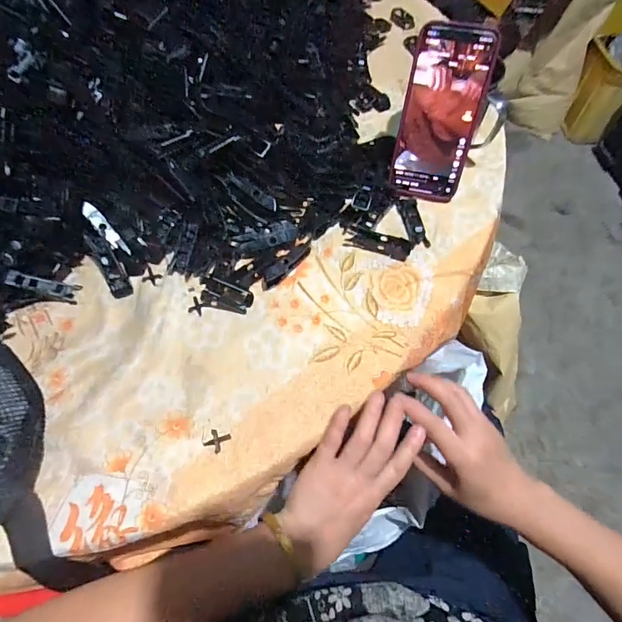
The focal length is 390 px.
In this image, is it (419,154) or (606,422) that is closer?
(419,154)

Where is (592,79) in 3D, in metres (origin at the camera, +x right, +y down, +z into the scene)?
(0.903, -0.741, 1.254)

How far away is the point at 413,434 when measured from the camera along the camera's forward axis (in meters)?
0.340

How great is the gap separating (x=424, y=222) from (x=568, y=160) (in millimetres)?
1263

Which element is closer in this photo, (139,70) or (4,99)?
(4,99)

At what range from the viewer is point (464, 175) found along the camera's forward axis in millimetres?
457

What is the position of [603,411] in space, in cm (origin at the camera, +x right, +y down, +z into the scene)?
(75.3, 26.0, 100.6)

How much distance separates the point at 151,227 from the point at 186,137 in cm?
9.7

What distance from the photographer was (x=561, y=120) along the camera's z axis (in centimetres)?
137.8

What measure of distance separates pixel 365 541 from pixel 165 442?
0.283m

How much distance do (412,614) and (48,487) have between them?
1.156 feet

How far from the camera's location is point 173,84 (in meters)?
0.465

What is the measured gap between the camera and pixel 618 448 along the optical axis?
3.251ft

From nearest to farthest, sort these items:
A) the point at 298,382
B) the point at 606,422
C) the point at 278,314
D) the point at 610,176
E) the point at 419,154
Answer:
the point at 298,382, the point at 278,314, the point at 419,154, the point at 606,422, the point at 610,176

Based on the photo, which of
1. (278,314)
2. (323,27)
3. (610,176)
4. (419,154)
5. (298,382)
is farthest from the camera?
(610,176)

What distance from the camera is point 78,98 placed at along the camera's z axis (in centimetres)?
43.2

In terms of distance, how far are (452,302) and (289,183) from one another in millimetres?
214

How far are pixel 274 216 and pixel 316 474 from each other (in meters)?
0.252

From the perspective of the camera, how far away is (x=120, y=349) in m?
0.356

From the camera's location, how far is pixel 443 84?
1.278 feet

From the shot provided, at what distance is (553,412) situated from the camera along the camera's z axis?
1074 mm

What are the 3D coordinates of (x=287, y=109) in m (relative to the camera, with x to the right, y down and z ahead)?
(-0.029, -0.248, 0.482)

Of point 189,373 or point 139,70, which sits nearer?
point 189,373
